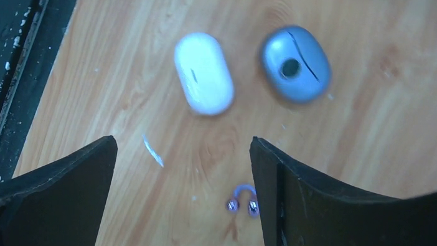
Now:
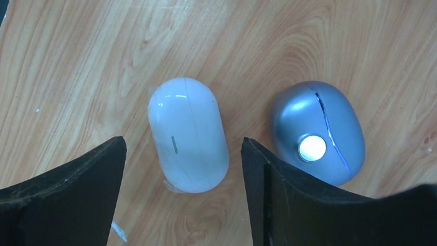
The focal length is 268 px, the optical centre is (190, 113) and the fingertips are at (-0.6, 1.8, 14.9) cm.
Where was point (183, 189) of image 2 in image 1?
[203, 111]
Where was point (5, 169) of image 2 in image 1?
[73, 115]
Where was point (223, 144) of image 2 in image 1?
[228, 76]
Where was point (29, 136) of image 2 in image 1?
[90, 89]
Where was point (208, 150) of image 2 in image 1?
[218, 80]
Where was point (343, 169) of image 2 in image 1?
[317, 85]
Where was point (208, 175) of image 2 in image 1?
[220, 99]
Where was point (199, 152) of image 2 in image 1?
[212, 82]
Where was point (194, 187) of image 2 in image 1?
[211, 109]
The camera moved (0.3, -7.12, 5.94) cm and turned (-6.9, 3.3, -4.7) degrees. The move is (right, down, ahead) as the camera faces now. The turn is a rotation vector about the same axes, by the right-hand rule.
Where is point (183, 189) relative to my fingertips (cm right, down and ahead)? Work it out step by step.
Same point in image 1: (203, 111)
Lens distortion: small
With the camera's turn undone = (203, 111) rotated by (6.9, -3.3, 4.7) degrees = (189, 79)
Disparity in y = 79 − 189 = -110 px
Pixels from centre = 79 − 113 = -34 px
Depth = (focal length × move down − pixels from centre × move ahead) / disparity = (268 × (-7.12) − (-34) × 5.94) / (-110) = (-1908.16 − (-201.96)) / (-110) = -1706.2 / (-110) = 15.5 cm
Right of the camera = (x − centre x) × depth / focal length = (183 − 190) × 15.5 / 268 = -0.4 cm
Down from the camera = (y − centre y) × depth / focal length = (189 − 113) × 15.5 / 268 = 4.4 cm
Offset = (right, down, depth) − fingertips = (-0.4, 4.4, 15.5) − (-0.6, 1.8, 14.9) = (0.2, 2.6, 0.6) cm
Would closing now pinch that exact spot? no
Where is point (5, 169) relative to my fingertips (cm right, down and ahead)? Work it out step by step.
Same point in image 1: (73, 115)
Lens distortion: small
With the camera's turn undone = (73, 115) rotated by (6.9, -3.3, 4.7) degrees = (55, 72)
Disparity in y = 72 − 169 = -97 px
Pixels from centre = 72 − 113 = -41 px
Depth = (focal length × move down − pixels from centre × move ahead) / disparity = (268 × (-7.12) − (-41) × 5.94) / (-97) = (-1908.16 − (-243.54)) / (-97) = -1664.62 / (-97) = 17.2 cm
Right of the camera ≈ -12.1 cm
Down from the camera ≈ 3.6 cm
Offset = (right, down, depth) − fingertips = (-12.1, 3.6, 17.2) − (-0.6, 1.8, 14.9) = (-11.5, 1.8, 2.3) cm
Would closing now pinch that exact spot? no
